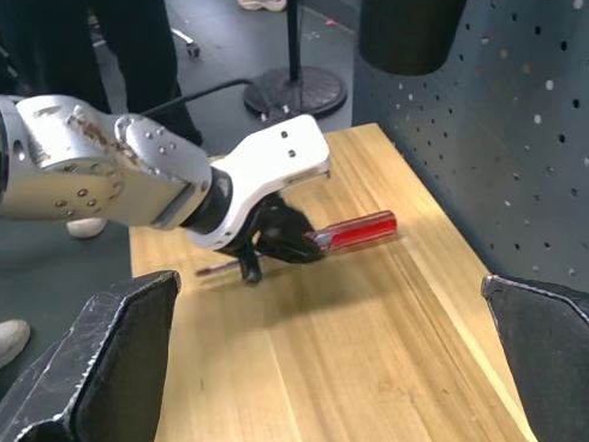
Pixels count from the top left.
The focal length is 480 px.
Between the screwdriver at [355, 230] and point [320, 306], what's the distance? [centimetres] 8.2
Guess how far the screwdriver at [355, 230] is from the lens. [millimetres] 418
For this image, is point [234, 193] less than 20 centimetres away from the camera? No
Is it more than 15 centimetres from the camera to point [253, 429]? Yes
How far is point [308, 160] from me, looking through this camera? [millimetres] 329
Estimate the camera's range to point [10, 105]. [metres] 0.244
